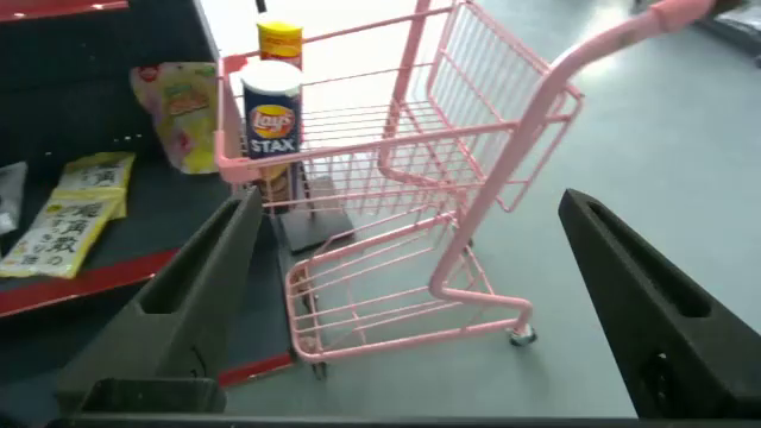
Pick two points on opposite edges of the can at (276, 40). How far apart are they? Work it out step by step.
True size ≈ 5.7 cm
Edges: (259, 40), (301, 40)
Apparent size = 301 − 259 = 42 px
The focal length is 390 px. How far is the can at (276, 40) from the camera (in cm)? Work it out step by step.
Depth = focal length × true size / apparent size = 390 × 5.7 / 42 = 52.9 cm
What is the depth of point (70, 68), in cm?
68.3
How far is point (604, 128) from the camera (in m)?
1.75
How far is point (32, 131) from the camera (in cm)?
74.1
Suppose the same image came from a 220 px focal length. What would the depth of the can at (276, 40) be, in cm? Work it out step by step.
Depth = focal length × true size / apparent size = 220 × 5.7 / 42 = 29.9 cm
